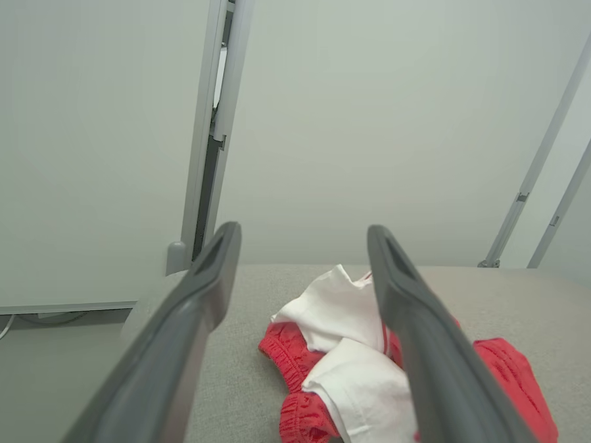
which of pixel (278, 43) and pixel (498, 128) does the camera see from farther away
Pixel (498, 128)
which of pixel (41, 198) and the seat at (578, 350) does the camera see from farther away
Pixel (41, 198)
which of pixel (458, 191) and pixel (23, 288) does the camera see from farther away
Pixel (458, 191)
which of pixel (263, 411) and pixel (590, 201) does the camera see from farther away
Pixel (590, 201)
